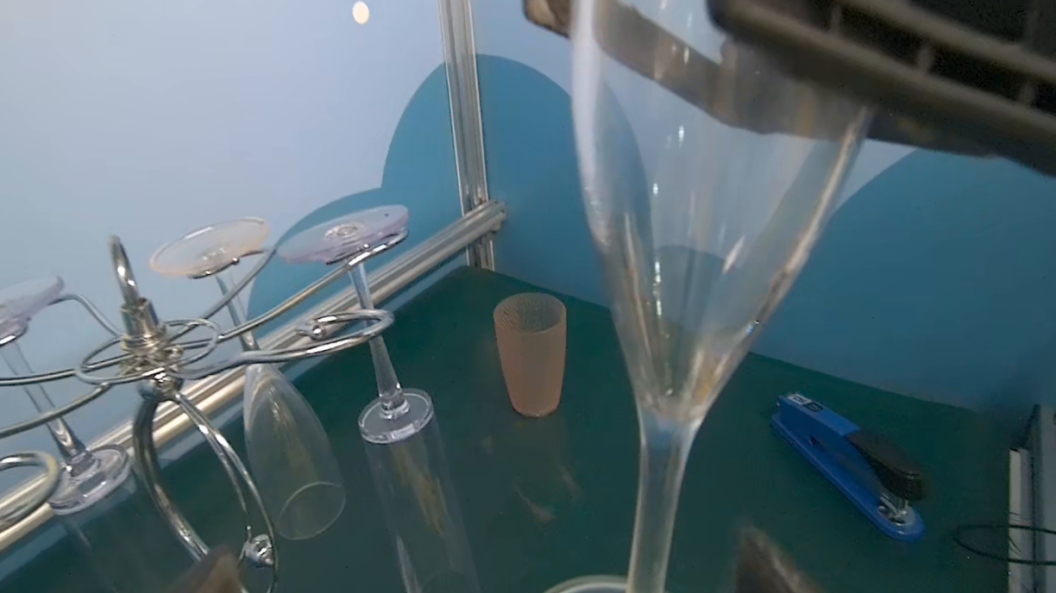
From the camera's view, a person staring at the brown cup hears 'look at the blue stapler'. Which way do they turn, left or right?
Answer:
right
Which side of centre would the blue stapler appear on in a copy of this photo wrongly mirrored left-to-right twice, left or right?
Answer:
right
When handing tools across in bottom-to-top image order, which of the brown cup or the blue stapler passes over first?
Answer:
the blue stapler
